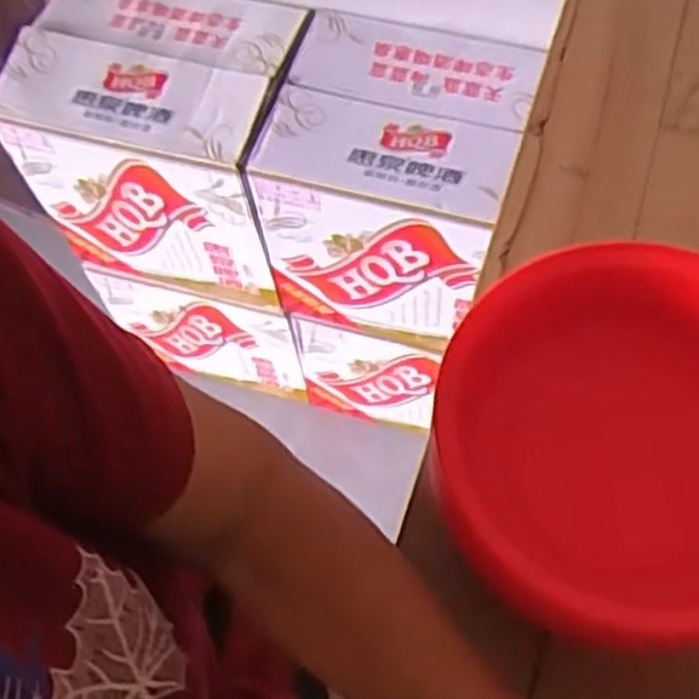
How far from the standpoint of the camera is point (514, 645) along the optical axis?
438 millimetres

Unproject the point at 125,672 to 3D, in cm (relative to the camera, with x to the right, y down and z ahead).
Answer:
(-8.2, 11.8, 32.5)

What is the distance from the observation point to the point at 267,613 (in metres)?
0.370

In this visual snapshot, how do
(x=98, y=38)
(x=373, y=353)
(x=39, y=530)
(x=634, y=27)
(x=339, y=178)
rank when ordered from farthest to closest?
(x=373, y=353) > (x=98, y=38) > (x=339, y=178) > (x=634, y=27) > (x=39, y=530)

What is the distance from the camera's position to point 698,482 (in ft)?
1.325

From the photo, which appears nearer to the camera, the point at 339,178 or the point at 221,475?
the point at 221,475

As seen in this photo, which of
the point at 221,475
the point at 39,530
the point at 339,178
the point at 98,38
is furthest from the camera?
the point at 98,38

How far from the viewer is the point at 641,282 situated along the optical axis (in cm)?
40.8

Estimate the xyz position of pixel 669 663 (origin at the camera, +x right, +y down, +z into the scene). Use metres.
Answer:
(0.150, 0.147, 0.418)

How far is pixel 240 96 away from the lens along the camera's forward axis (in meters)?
0.921

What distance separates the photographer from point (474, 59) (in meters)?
0.956

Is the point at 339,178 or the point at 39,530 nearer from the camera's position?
the point at 39,530

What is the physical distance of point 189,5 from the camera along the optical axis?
103.2 centimetres

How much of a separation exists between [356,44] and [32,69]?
35.0 centimetres

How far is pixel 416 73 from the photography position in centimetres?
92.4

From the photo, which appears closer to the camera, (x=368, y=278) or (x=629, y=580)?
(x=629, y=580)

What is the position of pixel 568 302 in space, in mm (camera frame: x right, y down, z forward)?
(101, -22, 412)

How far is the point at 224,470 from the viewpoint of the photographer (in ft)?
1.198

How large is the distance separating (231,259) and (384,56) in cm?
29.6

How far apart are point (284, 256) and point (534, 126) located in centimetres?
49.6

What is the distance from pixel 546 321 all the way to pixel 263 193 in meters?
0.555

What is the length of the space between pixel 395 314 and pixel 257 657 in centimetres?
62.2

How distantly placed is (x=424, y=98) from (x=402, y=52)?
0.192ft
